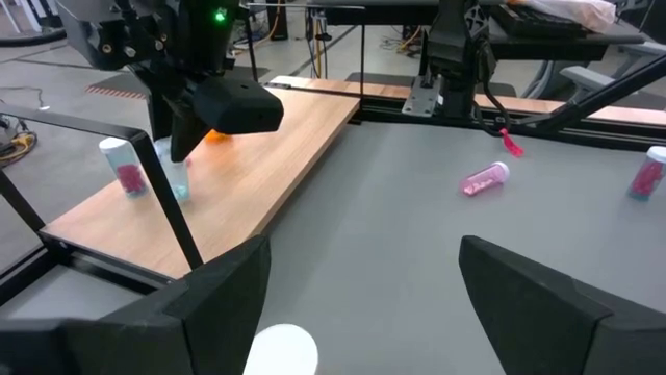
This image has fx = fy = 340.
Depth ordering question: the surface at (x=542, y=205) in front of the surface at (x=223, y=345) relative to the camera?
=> No.
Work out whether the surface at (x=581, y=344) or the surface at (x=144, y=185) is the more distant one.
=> surface at (x=144, y=185)
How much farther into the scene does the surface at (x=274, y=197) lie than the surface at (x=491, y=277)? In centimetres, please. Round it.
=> 26
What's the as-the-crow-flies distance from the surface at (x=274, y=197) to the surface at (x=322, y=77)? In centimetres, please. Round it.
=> 83
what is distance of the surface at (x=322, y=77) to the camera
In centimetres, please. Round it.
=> 109
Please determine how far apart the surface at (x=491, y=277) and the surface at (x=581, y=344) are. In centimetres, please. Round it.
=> 3
